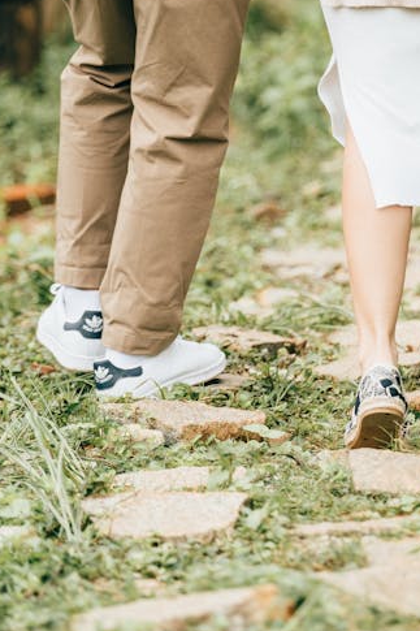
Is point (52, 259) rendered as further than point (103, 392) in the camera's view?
Yes

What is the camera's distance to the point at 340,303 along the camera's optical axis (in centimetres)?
631

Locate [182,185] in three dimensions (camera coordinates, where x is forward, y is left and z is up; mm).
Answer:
(4818, 56, 265)

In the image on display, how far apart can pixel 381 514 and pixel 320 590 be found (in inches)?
25.9

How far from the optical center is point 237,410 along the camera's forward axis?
15.7 feet

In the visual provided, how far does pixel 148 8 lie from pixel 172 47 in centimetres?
9

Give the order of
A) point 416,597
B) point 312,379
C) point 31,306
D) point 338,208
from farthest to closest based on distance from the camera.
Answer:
1. point 338,208
2. point 31,306
3. point 312,379
4. point 416,597

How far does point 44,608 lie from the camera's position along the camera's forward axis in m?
3.25

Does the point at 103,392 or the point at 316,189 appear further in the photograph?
the point at 316,189

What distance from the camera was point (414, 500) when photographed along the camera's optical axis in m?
3.77

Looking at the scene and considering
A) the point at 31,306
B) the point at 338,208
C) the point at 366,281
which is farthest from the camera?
the point at 338,208

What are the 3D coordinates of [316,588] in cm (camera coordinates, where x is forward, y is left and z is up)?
(311, -14, -36)

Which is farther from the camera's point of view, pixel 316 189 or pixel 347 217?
pixel 316 189

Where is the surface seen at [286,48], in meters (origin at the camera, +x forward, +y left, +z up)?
(11.34, -0.37, 1.28)

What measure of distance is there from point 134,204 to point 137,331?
264mm

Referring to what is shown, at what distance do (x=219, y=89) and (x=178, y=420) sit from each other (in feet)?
2.25

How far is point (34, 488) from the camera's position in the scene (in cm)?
389

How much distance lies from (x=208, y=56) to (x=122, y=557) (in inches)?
58.3

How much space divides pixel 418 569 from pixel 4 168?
6477mm

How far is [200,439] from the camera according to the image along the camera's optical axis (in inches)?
179

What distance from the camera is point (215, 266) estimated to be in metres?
7.13

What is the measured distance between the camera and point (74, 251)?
529 centimetres

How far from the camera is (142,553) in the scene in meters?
3.52
